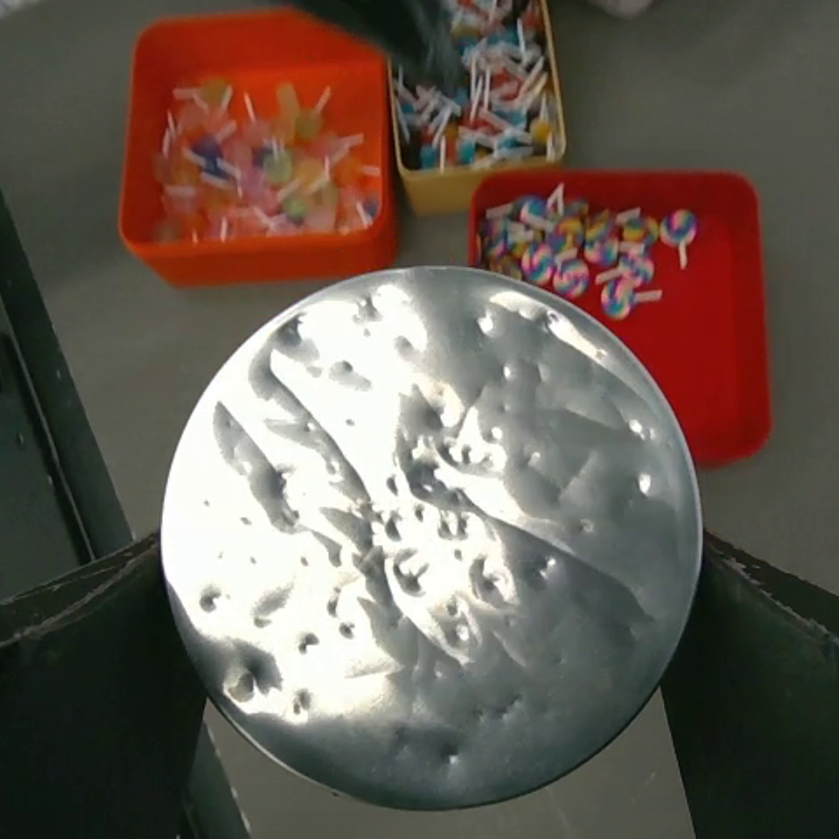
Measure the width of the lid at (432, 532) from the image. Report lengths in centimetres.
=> 8.1
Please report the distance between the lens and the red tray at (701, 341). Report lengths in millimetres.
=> 471
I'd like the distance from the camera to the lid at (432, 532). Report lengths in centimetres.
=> 10.2
